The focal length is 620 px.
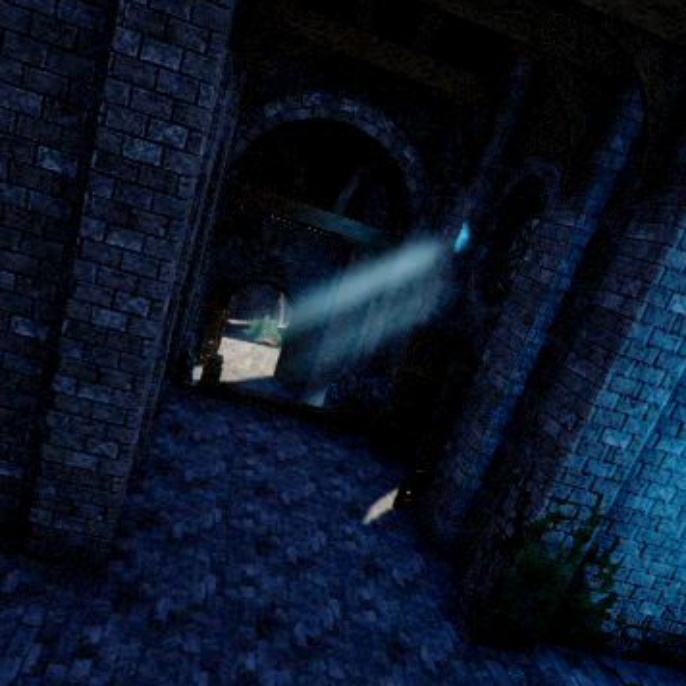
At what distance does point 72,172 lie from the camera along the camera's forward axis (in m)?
5.53

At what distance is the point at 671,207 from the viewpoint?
6.35 meters

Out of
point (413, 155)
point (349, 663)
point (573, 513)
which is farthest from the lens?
point (413, 155)

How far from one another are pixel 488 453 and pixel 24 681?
20.6 ft

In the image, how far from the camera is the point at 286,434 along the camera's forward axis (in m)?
11.6

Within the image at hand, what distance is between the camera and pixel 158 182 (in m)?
5.39

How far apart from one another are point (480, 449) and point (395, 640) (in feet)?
9.78

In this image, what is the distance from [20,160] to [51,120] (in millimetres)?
446

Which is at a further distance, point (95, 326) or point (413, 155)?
point (413, 155)

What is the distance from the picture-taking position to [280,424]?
12.0m

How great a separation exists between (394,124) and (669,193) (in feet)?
28.2

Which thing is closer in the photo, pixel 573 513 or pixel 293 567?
pixel 573 513

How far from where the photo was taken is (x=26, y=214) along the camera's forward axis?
5559 mm

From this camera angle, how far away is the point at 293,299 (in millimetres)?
24129

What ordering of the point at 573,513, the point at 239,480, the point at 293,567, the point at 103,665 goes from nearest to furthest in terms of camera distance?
the point at 103,665 → the point at 573,513 → the point at 293,567 → the point at 239,480

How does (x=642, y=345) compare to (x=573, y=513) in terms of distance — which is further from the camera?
(x=573, y=513)

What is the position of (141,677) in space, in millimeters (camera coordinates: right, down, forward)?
(-1805, 2993, 5095)

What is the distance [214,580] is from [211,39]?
5.37 metres

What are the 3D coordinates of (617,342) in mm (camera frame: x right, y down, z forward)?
(2755, 35, 6458)

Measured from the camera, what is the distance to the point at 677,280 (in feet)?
20.7

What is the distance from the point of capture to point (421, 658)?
21.7 ft

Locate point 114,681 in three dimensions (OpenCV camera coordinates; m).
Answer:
(-2.00, 2.96, 4.96)

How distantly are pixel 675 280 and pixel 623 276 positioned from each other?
0.53 m
